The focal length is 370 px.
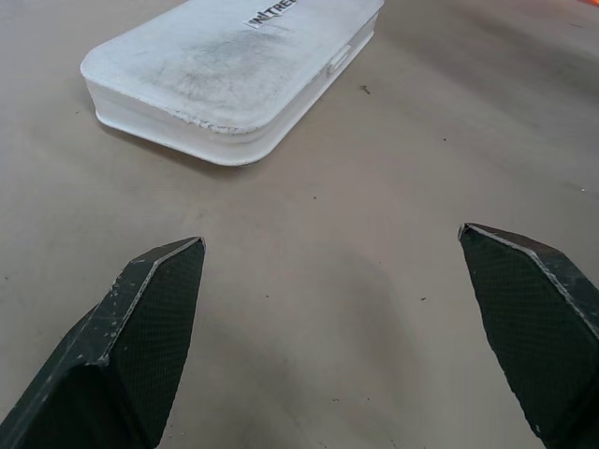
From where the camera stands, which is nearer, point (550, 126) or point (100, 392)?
point (100, 392)

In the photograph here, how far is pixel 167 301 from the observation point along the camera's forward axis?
75mm

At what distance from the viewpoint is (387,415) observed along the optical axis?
0.106 meters

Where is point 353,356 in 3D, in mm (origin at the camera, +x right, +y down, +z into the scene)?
(17, 41, 116)

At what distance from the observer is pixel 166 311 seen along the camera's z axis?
0.243 ft

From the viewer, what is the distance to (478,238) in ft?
0.290

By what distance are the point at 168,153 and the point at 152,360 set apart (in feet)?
0.352

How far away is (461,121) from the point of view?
0.211 m

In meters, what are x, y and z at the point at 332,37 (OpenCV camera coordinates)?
(0.017, -0.099, 0.193)

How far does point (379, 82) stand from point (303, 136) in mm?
76

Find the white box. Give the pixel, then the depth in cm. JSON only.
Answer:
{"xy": [235, 76], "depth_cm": 15.5}

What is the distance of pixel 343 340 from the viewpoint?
11.9cm

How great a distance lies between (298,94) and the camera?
158mm

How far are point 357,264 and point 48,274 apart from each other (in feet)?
0.337

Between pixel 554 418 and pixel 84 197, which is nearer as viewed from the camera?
pixel 554 418

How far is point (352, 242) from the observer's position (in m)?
0.143

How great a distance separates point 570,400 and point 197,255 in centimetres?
8.0

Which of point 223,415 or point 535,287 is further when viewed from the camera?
point 223,415
